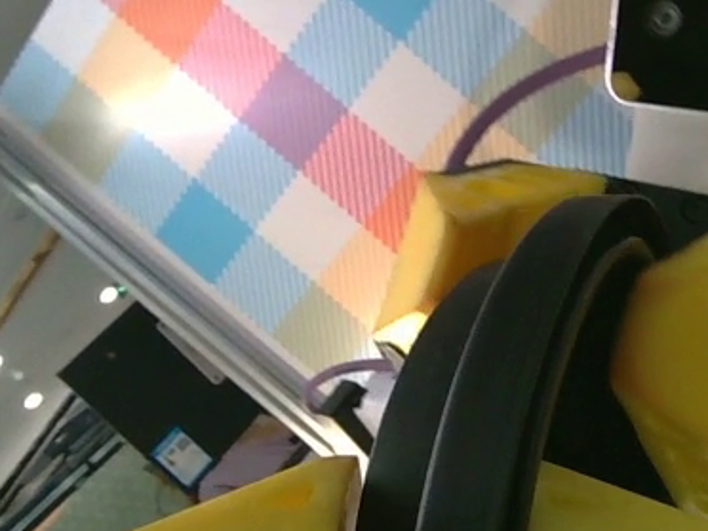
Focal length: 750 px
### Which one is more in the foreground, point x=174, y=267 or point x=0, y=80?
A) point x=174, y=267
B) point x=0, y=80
A) point x=174, y=267

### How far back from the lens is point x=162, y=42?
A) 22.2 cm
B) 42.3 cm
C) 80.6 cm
C) 80.6 cm

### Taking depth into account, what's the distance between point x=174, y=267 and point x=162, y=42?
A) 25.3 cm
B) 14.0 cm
A) 25.3 cm

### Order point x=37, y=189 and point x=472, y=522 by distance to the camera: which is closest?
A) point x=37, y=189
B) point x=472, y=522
B) point x=472, y=522

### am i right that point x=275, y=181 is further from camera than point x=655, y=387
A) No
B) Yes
B) Yes

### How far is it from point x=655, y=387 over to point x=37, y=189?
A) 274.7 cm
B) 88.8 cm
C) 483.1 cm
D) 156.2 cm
B) 88.8 cm

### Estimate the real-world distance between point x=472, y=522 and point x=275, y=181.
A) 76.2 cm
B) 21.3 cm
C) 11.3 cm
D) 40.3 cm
A) 76.2 cm

